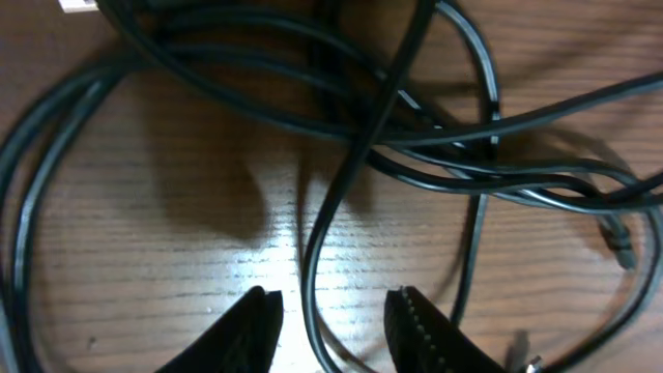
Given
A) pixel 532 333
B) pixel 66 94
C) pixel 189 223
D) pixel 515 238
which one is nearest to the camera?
pixel 66 94

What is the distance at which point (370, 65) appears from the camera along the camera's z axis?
9.5cm

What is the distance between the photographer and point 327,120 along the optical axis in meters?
0.099

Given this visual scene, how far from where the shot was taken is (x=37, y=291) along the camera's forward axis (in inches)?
4.03

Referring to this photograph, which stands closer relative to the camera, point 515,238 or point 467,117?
point 467,117

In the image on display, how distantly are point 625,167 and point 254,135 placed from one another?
14.5cm

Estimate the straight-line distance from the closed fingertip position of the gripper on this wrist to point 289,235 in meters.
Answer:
0.029

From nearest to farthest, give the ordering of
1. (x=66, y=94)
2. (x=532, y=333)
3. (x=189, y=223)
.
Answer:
1. (x=66, y=94)
2. (x=189, y=223)
3. (x=532, y=333)

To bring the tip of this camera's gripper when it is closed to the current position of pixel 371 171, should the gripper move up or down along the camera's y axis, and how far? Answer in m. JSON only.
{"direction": "up", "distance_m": 0.039}

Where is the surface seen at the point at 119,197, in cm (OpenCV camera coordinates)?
(-6.3, 0.3, 9.8)

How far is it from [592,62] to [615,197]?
4.7 centimetres

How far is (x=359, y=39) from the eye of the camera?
0.316 feet

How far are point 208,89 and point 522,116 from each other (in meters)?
0.093

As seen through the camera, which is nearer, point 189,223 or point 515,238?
point 189,223

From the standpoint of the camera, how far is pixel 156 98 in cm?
9.1

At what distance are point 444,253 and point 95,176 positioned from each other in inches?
4.69

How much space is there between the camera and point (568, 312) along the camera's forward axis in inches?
6.12

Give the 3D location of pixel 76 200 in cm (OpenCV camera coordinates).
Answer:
(-7.4, 0.4, 9.6)

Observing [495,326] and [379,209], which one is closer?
[379,209]

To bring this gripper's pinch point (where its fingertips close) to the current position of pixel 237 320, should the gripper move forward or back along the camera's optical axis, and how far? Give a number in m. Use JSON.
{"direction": "back", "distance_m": 0.022}

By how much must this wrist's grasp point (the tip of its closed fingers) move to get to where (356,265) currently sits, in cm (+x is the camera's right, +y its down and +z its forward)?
(0.9, -0.5, 2.7)

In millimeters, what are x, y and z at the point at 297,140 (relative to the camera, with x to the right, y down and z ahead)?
(-11, -14, 103)

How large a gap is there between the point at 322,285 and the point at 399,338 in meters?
0.039

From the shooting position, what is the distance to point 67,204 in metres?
0.096

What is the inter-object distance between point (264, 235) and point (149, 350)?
0.195 ft

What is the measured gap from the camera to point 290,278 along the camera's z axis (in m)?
0.119

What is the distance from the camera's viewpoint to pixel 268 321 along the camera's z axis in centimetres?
9.3
